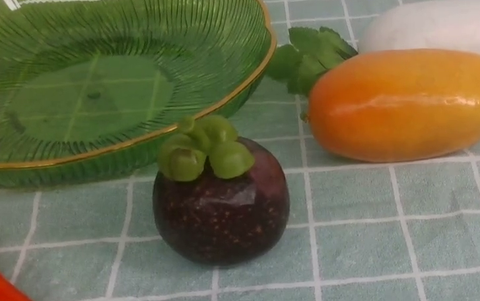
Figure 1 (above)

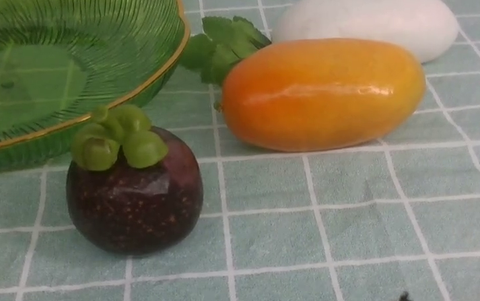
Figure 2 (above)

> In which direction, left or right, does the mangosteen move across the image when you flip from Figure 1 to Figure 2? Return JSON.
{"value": "left"}
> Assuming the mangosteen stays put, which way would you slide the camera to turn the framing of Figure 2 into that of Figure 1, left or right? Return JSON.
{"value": "left"}
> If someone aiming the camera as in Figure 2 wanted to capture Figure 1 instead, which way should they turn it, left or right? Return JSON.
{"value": "left"}
